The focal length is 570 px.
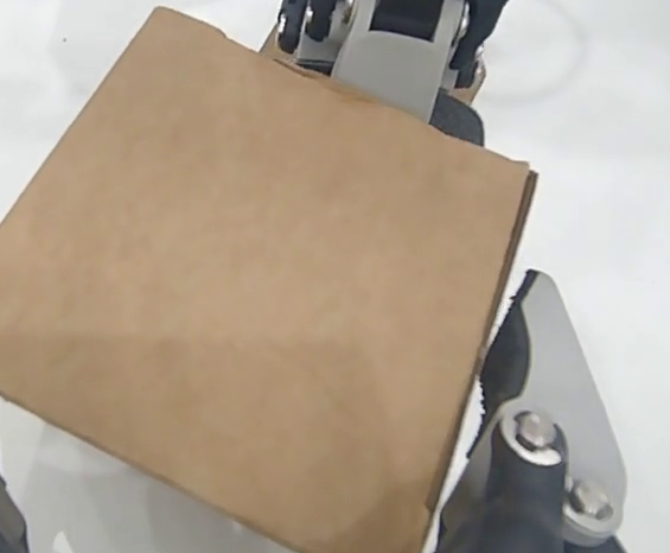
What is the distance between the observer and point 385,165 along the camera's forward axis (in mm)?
105

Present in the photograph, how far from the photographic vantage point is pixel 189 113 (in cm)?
9.9

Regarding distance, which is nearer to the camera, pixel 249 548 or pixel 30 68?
pixel 249 548

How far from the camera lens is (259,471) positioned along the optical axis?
0.271ft

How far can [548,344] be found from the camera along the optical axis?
0.348 ft

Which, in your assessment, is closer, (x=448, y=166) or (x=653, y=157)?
(x=448, y=166)

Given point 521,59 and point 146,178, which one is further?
point 521,59

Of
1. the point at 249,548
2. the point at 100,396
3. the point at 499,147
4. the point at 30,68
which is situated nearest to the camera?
the point at 100,396

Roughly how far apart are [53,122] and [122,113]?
105mm

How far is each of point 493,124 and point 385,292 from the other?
148mm

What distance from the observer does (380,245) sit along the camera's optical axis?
3.91 inches

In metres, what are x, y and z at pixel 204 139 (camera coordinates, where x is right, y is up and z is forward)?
(-0.023, 0.024, 0.098)

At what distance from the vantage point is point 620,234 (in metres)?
0.215

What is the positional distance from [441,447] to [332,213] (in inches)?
1.62

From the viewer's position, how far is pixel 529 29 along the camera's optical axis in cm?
24.5

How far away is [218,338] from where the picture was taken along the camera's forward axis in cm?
8.5

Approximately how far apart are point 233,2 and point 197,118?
0.141 m

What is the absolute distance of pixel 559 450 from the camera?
8.8 cm

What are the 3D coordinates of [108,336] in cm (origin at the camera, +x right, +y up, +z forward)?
(-3.4, -0.9, 8.1)

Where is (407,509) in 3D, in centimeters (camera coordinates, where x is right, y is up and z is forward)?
(1.0, -3.4, 8.8)

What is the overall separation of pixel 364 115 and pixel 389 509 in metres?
0.067

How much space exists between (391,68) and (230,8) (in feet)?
0.437

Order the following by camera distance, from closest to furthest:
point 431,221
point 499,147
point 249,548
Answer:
point 431,221 → point 249,548 → point 499,147
